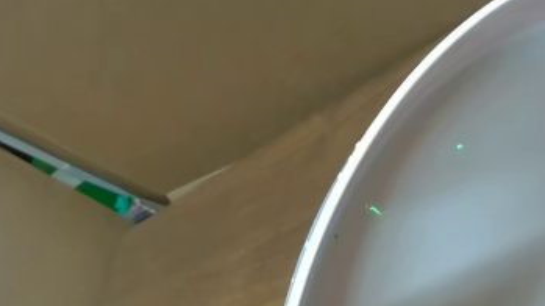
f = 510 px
**Tell me how far it is between the spot at pixel x=135, y=122 and the spot at pixel x=116, y=41.
Options: 52 mm | 167 mm | 93 mm**
167 mm

**What's the distance between the spot at pixel x=49, y=188 and the spot at pixel x=264, y=195?
Options: 953 mm | 450 mm**
450 mm

**Compared with the spot at pixel x=116, y=41, is the spot at pixel x=186, y=135 closer to the camera?
Options: No | Yes**
No

**Has the spot at pixel x=305, y=74 got more than 420 mm of space between it and the camera?
Options: Yes | No**
Yes

